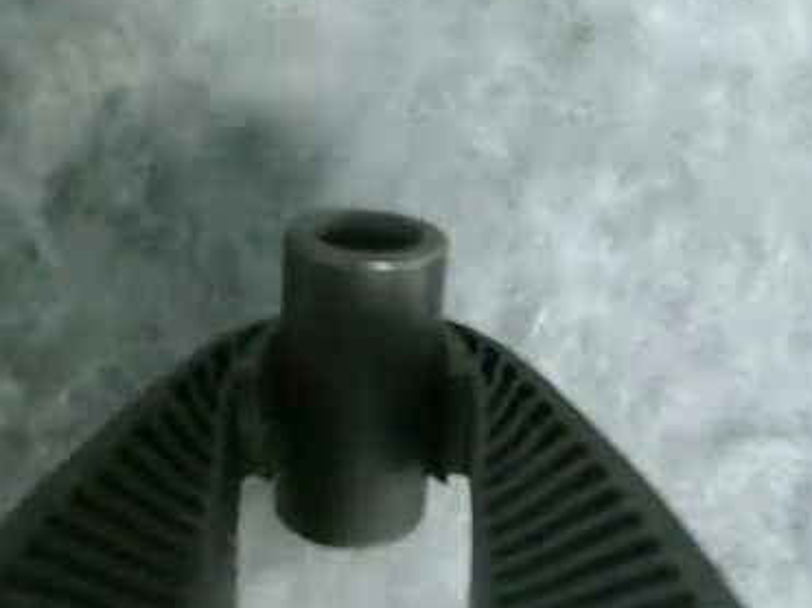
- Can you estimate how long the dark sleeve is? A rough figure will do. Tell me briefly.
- Maybe 0.04 m.
